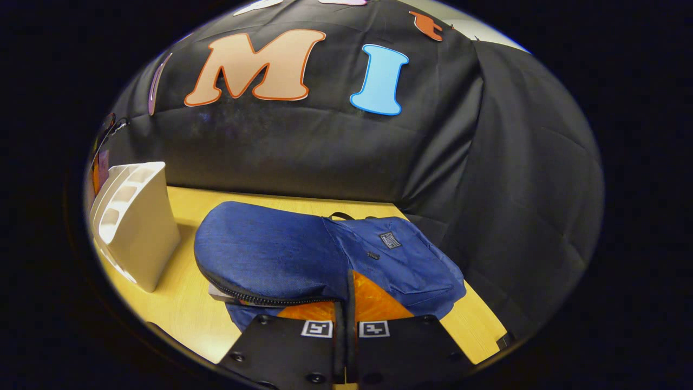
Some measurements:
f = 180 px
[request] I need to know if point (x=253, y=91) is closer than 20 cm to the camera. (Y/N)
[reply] N.
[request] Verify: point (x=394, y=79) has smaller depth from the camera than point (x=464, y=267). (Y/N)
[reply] Y.
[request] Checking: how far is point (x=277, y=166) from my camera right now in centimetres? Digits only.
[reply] 51.1
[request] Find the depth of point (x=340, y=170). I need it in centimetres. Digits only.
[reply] 57.0
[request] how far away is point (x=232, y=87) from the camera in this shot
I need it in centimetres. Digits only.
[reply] 31.0
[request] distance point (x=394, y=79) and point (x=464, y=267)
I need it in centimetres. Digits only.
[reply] 100.6
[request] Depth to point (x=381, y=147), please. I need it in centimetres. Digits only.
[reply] 56.1
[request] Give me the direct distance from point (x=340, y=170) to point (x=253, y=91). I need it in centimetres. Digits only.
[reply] 41.0
